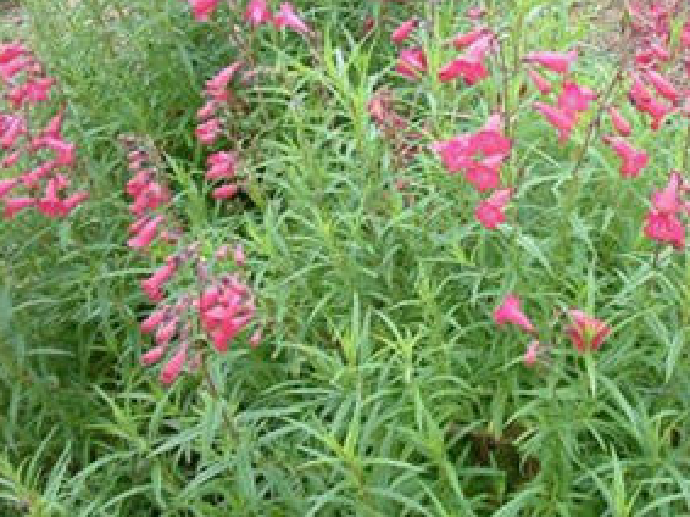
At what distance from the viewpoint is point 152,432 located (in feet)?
6.27

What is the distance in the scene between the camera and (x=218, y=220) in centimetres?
239

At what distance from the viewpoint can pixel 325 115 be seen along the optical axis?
2.17 meters

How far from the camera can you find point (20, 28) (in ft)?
10.3

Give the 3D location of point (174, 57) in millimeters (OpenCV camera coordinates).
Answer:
(-323, -384, 2601)

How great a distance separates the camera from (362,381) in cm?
175

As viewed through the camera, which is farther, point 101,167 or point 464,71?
point 101,167

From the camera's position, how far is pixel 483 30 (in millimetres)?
1696

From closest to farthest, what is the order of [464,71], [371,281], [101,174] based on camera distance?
[464,71], [371,281], [101,174]

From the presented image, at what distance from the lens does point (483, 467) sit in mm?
1944

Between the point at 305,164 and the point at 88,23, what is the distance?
84 cm

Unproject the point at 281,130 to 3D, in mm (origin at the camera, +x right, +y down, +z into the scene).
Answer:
(-110, -226, 2377)

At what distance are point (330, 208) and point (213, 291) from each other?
52cm

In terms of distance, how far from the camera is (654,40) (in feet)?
7.14

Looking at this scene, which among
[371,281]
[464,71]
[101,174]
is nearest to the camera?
[464,71]

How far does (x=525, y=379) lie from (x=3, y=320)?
2.87ft

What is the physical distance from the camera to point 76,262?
93.7 inches

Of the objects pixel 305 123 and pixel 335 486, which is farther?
pixel 305 123

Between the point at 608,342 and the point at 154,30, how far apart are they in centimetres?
119

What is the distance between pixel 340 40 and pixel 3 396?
95 centimetres

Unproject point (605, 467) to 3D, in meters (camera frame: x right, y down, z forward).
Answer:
(0.34, 0.27, 1.68)

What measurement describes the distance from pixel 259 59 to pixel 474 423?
989 millimetres

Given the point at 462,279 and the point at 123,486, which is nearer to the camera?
the point at 462,279
